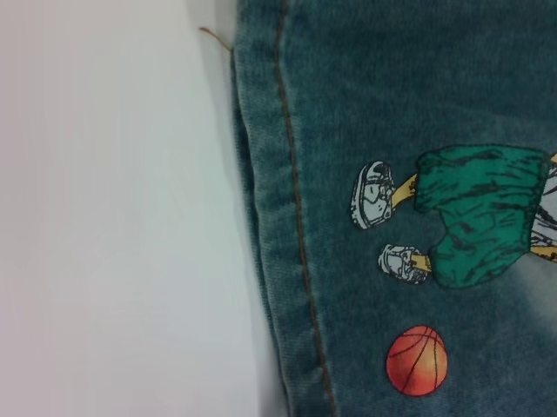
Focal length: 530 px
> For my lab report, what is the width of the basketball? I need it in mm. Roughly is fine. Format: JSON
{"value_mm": 27}
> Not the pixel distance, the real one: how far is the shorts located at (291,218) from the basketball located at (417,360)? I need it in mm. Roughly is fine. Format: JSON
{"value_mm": 76}
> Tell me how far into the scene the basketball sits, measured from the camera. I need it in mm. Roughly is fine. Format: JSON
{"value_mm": 204}
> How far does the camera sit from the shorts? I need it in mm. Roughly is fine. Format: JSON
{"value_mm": 184}
